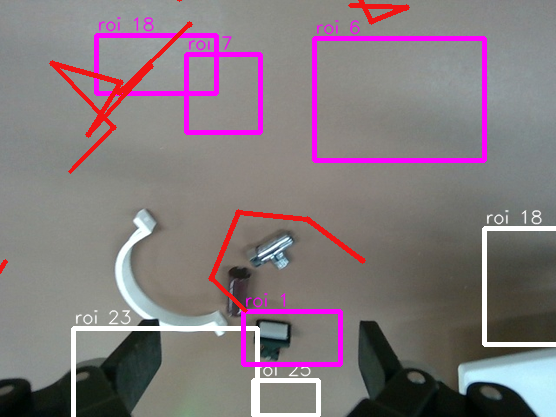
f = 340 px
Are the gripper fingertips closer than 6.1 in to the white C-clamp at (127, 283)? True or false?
false

